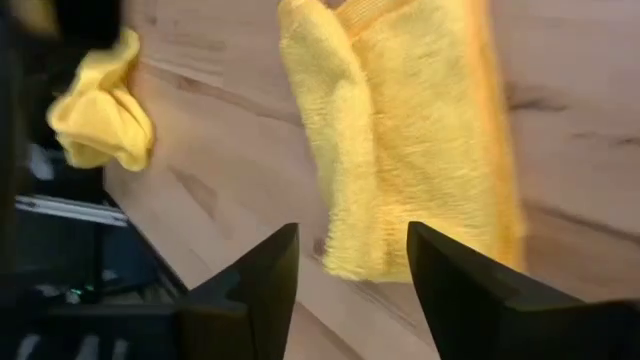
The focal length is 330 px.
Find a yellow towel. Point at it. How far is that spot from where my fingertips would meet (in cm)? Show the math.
Where the fingertips would meet: at (357, 237), depth ≈ 10.9 cm
Yellow towel: at (394, 80), depth ≈ 16.2 cm
Forward = object depth − fingertip depth = 16.2 − 10.9 = 5.3 cm
Right of the fingertips ≈ 2.4 cm
Down from the fingertips ≈ -6.9 cm
Straight-line distance = √(forward² + right² + down²) = √(5.3² + 2.4² + (-6.9)²) = 9.0 cm
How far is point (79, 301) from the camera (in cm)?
61.7
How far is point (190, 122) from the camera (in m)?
0.332
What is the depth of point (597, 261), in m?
0.125
